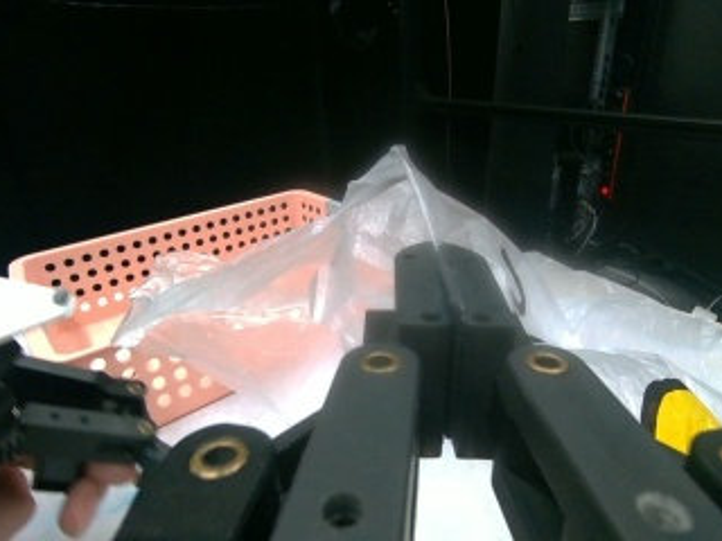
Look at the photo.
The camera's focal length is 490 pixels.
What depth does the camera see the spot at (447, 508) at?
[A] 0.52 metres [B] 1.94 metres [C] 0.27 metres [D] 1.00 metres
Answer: C
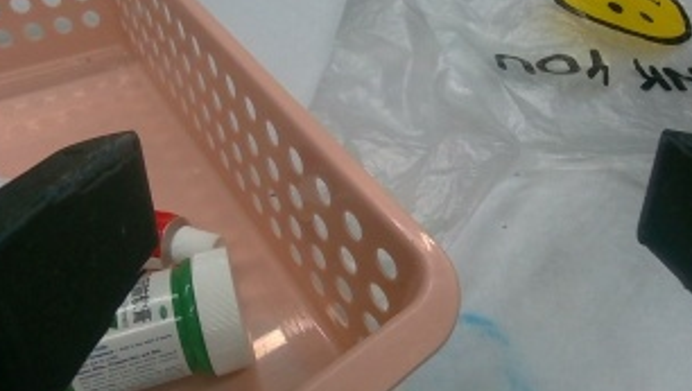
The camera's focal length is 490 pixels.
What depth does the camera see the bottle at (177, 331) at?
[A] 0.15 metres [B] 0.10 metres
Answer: A
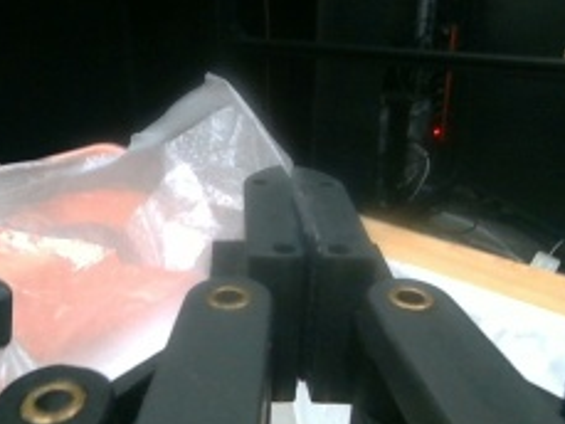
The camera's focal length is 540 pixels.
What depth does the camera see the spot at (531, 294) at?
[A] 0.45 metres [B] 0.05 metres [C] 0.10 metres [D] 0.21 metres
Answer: A
